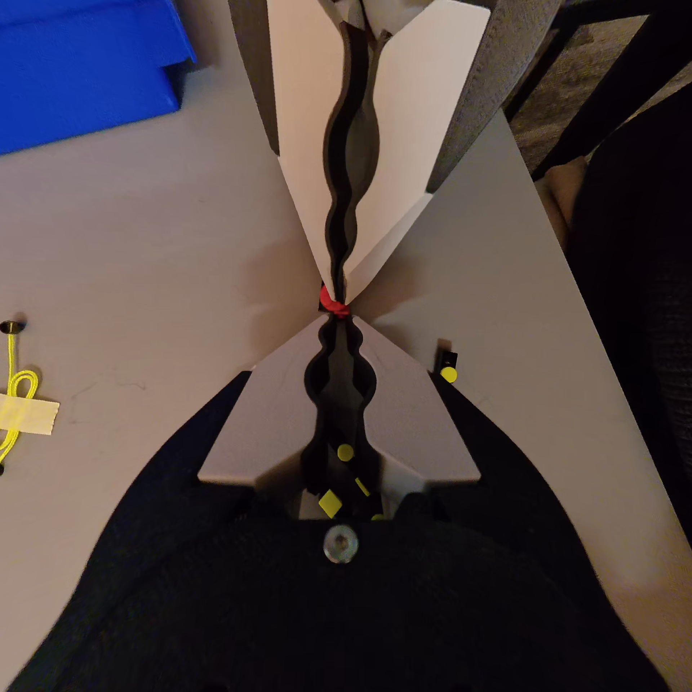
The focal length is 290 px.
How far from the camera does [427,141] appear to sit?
3.40 inches

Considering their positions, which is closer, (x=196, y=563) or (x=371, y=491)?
(x=196, y=563)

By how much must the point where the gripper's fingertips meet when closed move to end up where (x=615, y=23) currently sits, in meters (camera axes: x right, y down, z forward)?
(0.986, -1.166, 0.911)

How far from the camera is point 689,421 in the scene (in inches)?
5.30

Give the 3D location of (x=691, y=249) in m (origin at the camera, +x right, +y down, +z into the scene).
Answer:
(0.167, -0.047, 0.141)

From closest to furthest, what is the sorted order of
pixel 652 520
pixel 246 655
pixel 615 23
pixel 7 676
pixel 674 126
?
pixel 246 655, pixel 7 676, pixel 652 520, pixel 674 126, pixel 615 23

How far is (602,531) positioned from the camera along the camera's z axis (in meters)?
0.153

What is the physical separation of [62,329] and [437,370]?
0.192 m

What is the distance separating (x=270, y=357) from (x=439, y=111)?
90 millimetres

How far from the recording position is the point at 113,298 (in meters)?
0.147

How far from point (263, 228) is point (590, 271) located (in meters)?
0.203

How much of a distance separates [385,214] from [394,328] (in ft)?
0.218

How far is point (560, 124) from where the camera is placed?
100.1cm

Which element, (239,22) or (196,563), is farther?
(239,22)

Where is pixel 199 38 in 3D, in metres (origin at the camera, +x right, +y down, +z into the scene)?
(-0.083, -0.174, 0.164)

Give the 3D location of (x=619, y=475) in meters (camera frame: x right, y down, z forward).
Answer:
(0.148, 0.070, 0.157)

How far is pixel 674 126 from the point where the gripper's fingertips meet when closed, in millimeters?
242

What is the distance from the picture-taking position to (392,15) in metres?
0.091

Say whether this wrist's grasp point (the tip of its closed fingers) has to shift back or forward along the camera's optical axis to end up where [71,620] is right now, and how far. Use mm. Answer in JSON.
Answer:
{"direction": "back", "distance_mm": 108}

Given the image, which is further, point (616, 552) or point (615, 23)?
point (615, 23)

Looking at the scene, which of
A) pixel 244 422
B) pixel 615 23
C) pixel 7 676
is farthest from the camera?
pixel 615 23

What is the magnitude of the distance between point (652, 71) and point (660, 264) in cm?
20.7

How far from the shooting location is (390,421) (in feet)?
0.256

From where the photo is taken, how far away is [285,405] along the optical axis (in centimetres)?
8.3

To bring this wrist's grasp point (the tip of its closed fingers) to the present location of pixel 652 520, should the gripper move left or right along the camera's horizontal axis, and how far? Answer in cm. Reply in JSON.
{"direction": "right", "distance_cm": 16.4}

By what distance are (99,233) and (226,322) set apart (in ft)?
0.262

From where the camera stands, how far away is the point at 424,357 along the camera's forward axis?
0.156m
